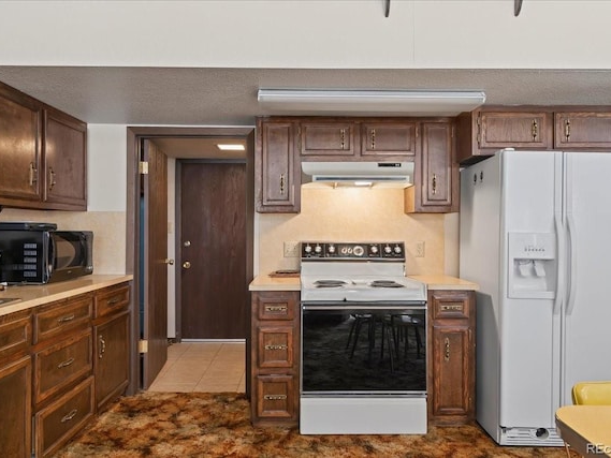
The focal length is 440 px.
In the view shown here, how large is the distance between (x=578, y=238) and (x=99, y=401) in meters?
3.07

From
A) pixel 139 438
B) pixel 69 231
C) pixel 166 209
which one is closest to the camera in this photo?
pixel 139 438

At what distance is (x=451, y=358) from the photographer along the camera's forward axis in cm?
276

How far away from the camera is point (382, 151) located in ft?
10.00

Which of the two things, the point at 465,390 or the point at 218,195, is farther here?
the point at 218,195

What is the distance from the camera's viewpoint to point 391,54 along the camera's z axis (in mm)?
2213

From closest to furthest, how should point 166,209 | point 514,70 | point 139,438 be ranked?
point 514,70, point 139,438, point 166,209

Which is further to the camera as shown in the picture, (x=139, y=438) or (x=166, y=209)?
(x=166, y=209)

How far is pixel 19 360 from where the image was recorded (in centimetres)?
206

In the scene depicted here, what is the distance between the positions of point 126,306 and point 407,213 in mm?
2209

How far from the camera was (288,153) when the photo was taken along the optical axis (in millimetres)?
3059

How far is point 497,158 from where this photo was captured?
2.58 meters

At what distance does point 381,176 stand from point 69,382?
228cm

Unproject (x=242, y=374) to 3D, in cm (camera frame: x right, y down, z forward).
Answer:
(-54, 126, 381)

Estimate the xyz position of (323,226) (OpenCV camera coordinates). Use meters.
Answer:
(0.14, -0.02, 3.43)

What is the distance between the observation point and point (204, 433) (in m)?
2.71

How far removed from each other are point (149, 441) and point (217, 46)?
7.39 feet

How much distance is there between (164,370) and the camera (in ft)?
12.9

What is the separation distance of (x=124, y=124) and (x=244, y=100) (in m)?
1.18

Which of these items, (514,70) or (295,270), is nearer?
(514,70)

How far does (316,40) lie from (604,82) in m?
1.61

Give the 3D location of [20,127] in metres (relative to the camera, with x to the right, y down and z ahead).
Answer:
(-1.62, -0.58, 2.55)

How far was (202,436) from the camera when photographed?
268 cm
